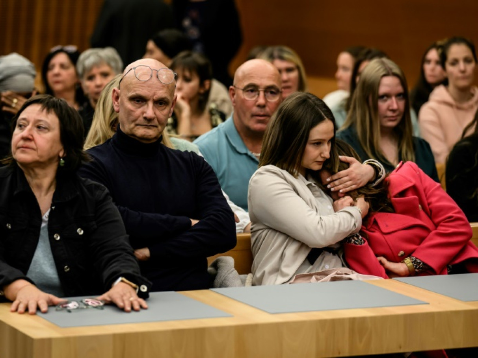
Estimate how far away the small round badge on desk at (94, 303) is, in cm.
498.5
